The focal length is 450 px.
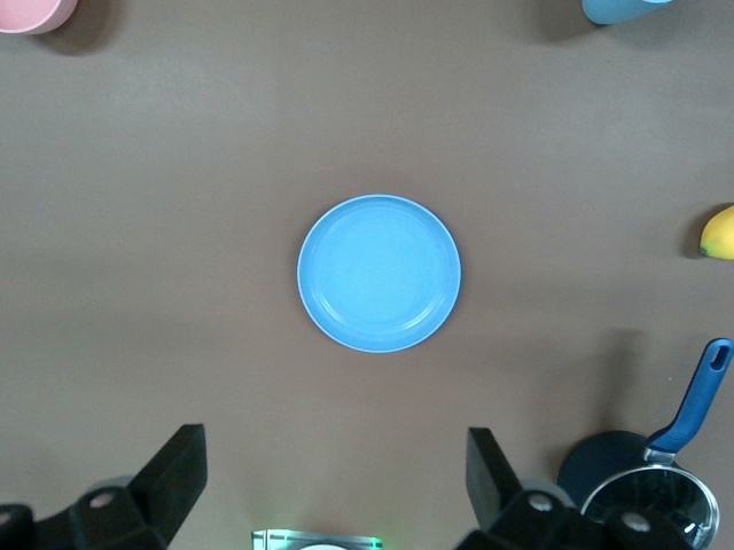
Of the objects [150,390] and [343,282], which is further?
[150,390]

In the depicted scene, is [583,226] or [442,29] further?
[583,226]

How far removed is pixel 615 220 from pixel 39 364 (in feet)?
2.590

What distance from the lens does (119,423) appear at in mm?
632

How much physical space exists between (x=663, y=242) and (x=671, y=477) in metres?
0.292

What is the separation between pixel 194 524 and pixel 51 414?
265 millimetres

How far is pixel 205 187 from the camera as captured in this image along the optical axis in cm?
54.6

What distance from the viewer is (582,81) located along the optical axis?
508 millimetres

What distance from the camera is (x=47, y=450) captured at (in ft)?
2.117

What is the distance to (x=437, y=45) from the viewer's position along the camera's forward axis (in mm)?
502

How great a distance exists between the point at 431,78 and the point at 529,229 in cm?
21.6

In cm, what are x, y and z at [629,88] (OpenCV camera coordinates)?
(30.0, -21.8, 50.9)

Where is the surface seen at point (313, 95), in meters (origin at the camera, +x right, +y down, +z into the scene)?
(-0.066, -0.212, 0.518)

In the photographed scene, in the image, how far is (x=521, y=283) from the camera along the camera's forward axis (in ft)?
1.864

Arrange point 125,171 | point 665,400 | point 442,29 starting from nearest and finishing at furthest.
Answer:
point 442,29 < point 125,171 < point 665,400

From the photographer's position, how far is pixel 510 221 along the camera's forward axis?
549mm

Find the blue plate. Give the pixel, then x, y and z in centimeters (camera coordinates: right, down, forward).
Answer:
(380,273), at (1.3, -0.4, 56.3)

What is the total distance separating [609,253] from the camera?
0.556m
